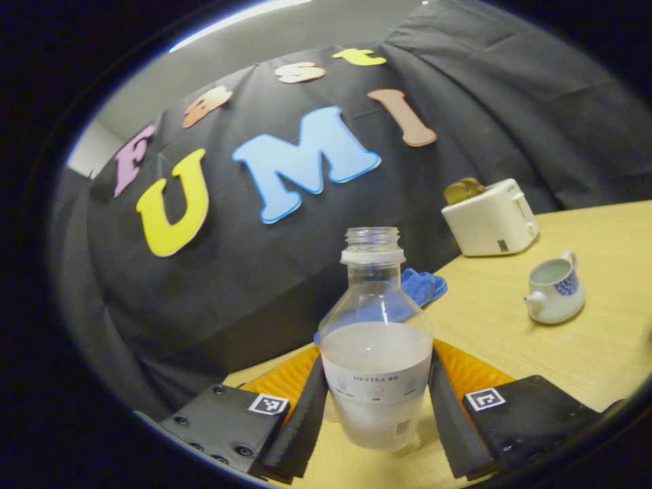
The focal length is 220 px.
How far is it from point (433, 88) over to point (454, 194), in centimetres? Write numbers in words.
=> forty-four centimetres
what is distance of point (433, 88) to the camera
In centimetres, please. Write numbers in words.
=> forty-six centimetres
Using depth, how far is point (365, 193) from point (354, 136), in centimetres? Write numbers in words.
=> eighteen centimetres
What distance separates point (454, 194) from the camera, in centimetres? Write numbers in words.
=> forty-two centimetres
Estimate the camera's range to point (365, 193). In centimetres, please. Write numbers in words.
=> forty-nine centimetres
